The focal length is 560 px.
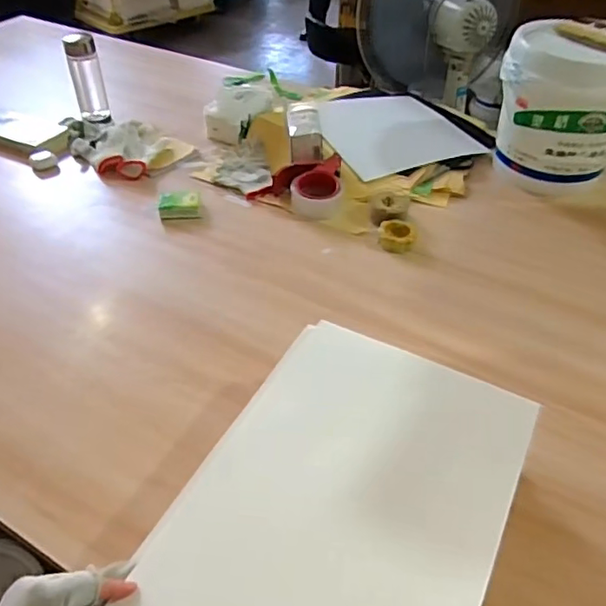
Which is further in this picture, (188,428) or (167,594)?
(188,428)

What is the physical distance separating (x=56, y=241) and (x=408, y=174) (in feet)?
2.156

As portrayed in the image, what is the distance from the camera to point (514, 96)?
1.041 m

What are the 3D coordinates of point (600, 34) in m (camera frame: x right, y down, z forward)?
(0.525, -0.475, 0.993)

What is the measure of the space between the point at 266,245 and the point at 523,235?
47.4cm

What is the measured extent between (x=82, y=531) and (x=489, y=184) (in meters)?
0.923

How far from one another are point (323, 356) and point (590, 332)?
46.2 centimetres

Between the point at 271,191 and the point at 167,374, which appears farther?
the point at 271,191

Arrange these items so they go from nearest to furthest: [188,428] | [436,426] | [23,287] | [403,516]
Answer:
[403,516] → [436,426] → [188,428] → [23,287]

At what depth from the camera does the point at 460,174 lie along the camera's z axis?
112.1cm

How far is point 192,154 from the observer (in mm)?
1168

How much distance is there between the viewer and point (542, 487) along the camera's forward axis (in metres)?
0.629

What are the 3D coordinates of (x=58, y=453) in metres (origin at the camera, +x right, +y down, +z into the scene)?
(-0.298, 0.184, 0.686)

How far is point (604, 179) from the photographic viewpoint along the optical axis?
3.698 feet

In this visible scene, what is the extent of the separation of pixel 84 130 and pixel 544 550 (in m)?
1.147

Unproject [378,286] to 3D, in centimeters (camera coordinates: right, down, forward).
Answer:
(11.9, -2.7, 89.0)

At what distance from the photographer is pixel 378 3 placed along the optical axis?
1356 millimetres

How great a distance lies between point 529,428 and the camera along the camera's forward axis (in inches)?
21.92

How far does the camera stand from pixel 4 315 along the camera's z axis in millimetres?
811

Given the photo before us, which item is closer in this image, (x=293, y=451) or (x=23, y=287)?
(x=293, y=451)

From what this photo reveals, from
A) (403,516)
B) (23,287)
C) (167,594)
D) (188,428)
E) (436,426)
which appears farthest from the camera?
(23,287)

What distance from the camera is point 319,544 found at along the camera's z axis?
493mm

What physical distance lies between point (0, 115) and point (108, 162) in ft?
1.154
